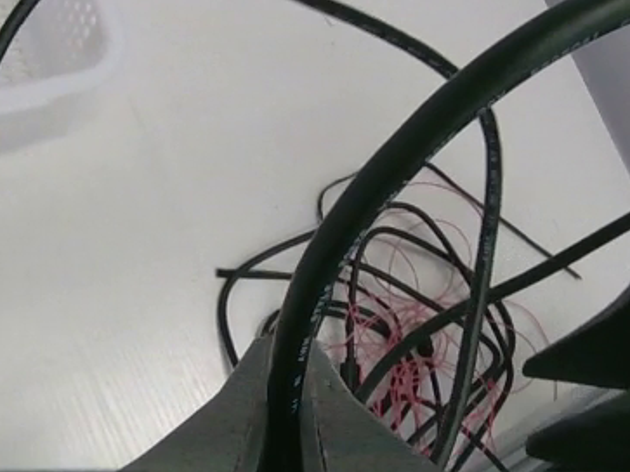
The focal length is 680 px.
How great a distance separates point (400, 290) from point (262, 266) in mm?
129

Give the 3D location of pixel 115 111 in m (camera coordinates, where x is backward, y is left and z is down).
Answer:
(-0.541, 0.159, -0.098)

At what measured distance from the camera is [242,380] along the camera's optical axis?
0.363 feet

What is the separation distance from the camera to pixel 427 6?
715 mm

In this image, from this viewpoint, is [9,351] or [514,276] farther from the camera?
[514,276]

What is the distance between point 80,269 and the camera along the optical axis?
49.4cm

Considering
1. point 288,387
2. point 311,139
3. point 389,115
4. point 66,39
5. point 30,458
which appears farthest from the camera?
point 389,115

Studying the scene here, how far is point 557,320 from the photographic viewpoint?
26.32 inches

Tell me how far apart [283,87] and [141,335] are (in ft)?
0.840

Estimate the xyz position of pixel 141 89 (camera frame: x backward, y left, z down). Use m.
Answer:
(-0.556, 0.142, -0.119)

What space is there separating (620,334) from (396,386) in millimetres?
185

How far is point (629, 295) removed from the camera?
1.495 ft

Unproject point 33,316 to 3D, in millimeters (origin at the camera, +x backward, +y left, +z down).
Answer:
(-471, 199, 57)

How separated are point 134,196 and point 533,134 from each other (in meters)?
0.426

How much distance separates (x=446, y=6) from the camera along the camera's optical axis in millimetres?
727

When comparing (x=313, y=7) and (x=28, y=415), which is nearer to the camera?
(x=28, y=415)

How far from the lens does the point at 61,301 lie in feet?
1.581

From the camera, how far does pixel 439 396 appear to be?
0.581 meters

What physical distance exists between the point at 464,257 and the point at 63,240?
35.6 centimetres

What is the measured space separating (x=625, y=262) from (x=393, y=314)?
299mm

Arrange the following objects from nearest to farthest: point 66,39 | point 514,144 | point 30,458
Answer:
point 30,458 < point 66,39 < point 514,144

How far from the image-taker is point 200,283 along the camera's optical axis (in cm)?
52.9

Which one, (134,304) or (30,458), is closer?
(30,458)
